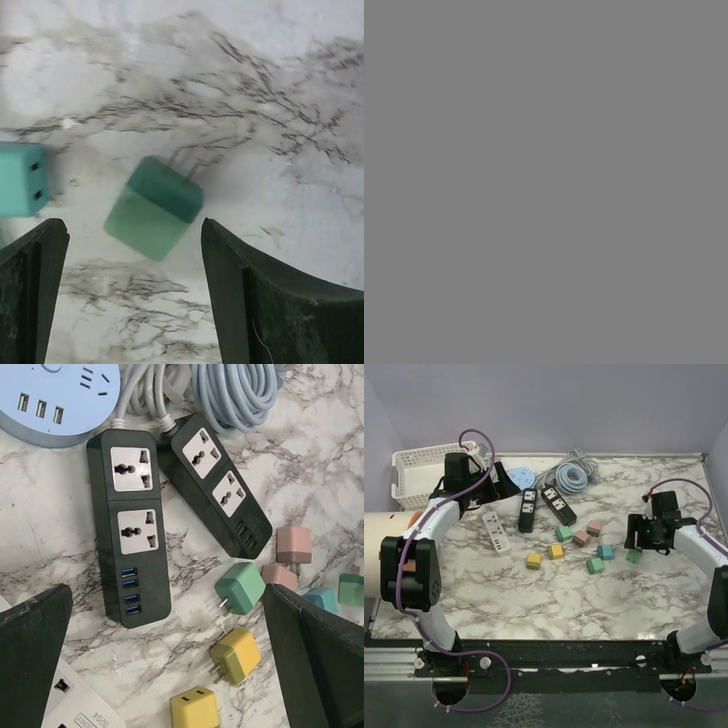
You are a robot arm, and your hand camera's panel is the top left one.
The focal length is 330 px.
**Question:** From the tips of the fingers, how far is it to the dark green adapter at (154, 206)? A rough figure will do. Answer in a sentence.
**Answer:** The distance separating the dark green adapter at (154, 206) from the fingertips is 1 inch.

